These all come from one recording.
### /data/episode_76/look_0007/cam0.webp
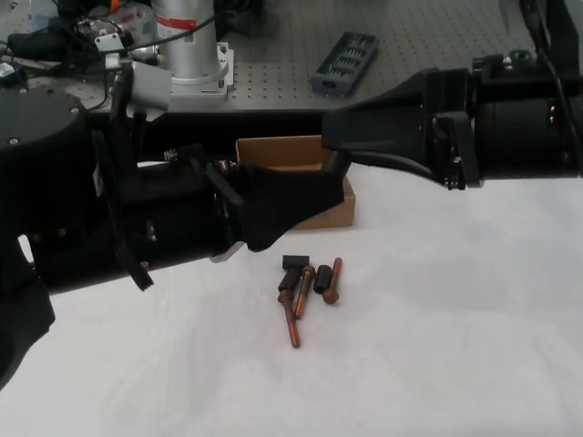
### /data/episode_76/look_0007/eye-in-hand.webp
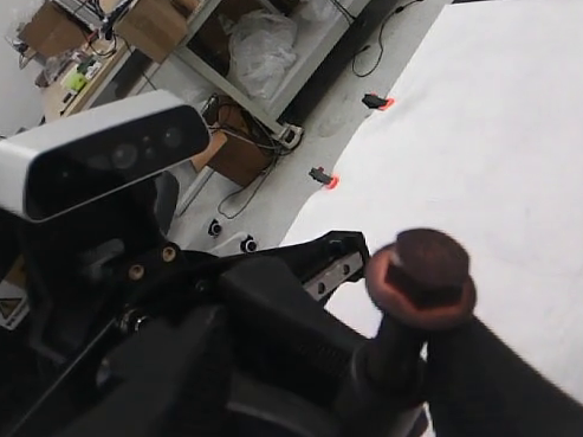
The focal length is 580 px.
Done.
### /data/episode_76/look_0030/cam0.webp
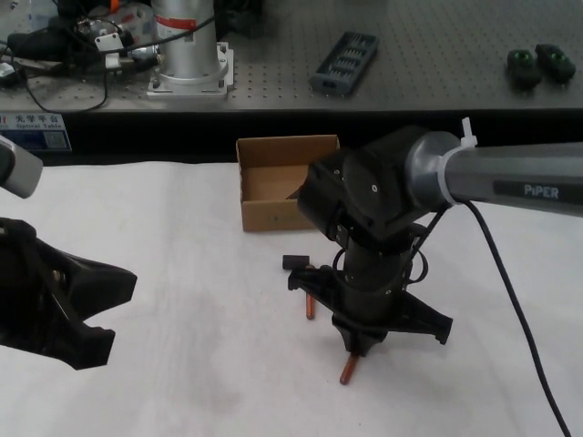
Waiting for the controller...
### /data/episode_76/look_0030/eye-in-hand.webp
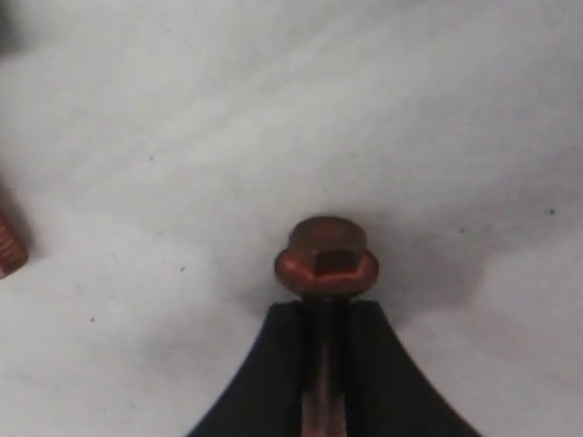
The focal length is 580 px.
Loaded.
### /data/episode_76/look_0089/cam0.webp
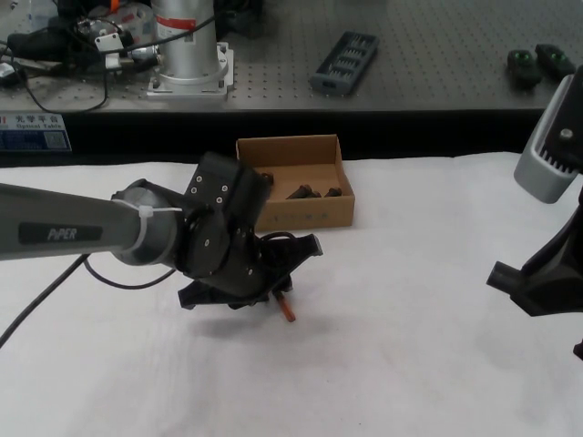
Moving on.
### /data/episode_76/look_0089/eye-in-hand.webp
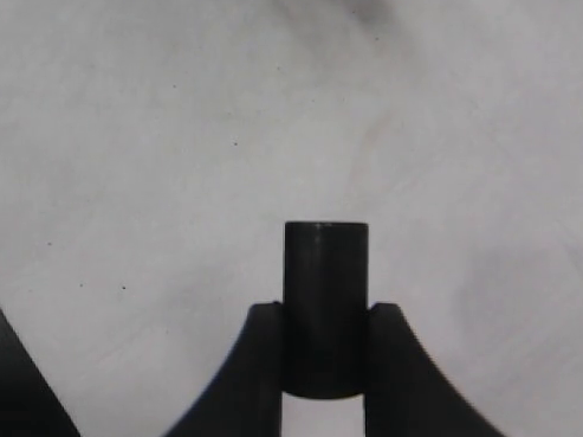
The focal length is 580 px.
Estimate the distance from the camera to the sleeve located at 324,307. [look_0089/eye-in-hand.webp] 11.3cm
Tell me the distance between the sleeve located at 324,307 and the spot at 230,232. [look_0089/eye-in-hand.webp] 24.6cm
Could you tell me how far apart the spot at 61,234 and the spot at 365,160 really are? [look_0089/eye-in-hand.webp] 18.5cm
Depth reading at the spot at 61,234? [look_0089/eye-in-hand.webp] 34.6cm
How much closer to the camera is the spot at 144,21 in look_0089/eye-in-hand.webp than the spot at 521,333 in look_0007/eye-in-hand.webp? 8.9cm
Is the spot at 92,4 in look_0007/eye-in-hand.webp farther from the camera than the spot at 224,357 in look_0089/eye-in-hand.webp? Yes
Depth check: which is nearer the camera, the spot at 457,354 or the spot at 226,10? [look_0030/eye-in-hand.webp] The spot at 226,10
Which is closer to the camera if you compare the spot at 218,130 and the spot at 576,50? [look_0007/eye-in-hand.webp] The spot at 576,50
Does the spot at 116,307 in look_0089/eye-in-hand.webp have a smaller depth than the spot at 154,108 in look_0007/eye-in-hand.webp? No
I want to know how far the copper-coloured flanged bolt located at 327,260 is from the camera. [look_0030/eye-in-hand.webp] 10.2cm
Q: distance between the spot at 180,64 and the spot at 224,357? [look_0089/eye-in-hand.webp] 17.7cm
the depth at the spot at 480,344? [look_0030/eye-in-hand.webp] 12.3cm
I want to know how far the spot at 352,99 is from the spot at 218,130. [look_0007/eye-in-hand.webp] 58.7cm
